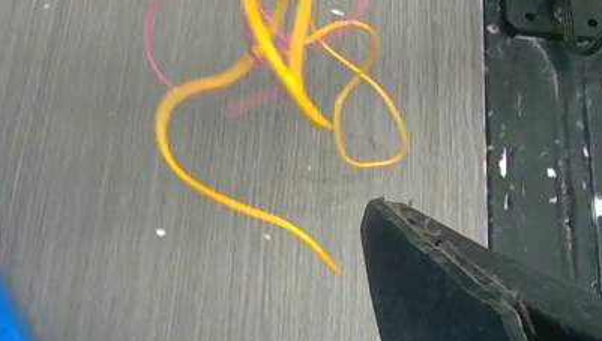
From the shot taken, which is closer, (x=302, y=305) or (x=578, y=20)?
(x=302, y=305)

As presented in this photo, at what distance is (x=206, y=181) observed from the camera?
1.278ft

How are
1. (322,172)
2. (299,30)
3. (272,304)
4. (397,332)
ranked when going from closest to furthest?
(397,332), (272,304), (322,172), (299,30)

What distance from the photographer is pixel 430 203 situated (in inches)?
15.89

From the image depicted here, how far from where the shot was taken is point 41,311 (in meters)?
0.354

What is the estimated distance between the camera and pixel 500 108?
0.428 metres

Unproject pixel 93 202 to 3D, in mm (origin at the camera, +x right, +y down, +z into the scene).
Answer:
(-124, 19, 376)

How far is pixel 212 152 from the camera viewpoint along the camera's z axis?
15.56 inches

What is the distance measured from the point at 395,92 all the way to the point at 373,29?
0.153 ft

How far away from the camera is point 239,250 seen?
380 millimetres

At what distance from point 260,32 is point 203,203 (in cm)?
11.9

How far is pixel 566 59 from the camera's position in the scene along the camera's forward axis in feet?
1.458

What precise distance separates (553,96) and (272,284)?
216 millimetres

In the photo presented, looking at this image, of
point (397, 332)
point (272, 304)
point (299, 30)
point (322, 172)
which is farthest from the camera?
point (299, 30)

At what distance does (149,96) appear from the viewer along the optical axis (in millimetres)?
401

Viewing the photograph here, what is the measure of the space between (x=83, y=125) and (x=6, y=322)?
0.137 m

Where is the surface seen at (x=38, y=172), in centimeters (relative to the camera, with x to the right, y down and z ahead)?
(-16.0, 0.1, 37.7)

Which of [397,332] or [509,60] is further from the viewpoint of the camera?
[509,60]

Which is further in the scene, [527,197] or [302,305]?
[527,197]

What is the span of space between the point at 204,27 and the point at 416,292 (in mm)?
331

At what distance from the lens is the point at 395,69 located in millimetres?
428

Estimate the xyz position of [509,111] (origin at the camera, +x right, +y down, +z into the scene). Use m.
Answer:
(0.128, -0.037, 0.429)

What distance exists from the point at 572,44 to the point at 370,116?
0.139 m
